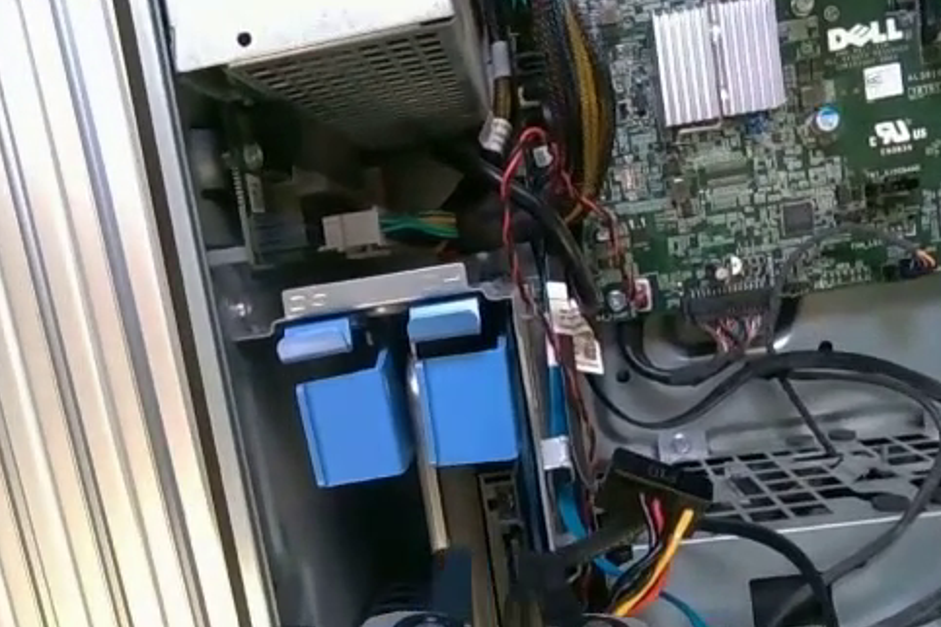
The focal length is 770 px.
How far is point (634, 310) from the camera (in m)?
0.308
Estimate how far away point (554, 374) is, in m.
0.260
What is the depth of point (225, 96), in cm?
19.0
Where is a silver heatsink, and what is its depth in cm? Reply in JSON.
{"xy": [719, 55], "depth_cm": 28.5}
